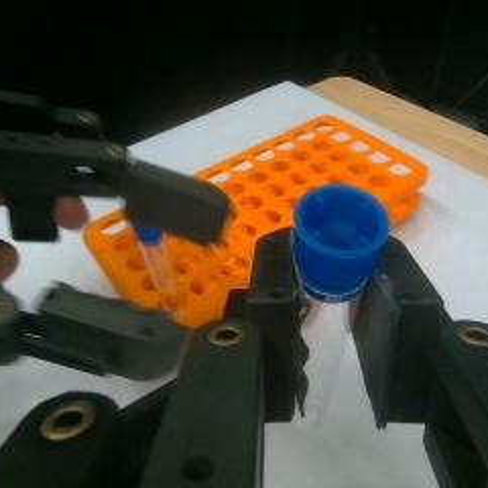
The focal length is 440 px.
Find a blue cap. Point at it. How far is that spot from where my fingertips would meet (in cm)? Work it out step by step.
Where the fingertips would meet: at (316, 277), depth ≈ 11.2 cm
Blue cap: at (342, 236), depth ≈ 8.4 cm
Ahead = object depth − fingertip depth = 8.4 − 11.2 = -2.8 cm
Right of the fingertips ≈ 0.3 cm
Down from the fingertips ≈ -1.0 cm
Distance = √(ahead² + right² + down²) = √((-2.8)² + 0.3² + (-1.0)²) = 3.0 cm
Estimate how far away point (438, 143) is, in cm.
49.0
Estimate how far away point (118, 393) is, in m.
0.275
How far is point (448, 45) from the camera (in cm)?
138.4
